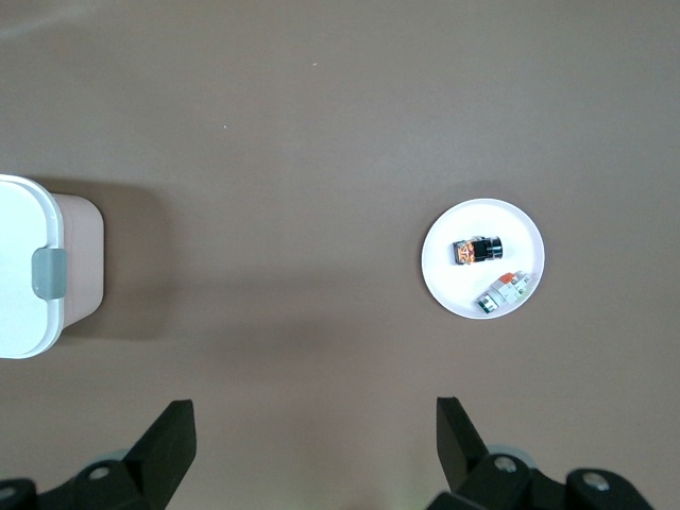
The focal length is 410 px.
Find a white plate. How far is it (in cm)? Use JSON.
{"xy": [457, 286], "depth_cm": 64.2}
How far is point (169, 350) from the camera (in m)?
0.684
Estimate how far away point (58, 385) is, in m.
0.702
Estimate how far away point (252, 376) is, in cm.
68.1
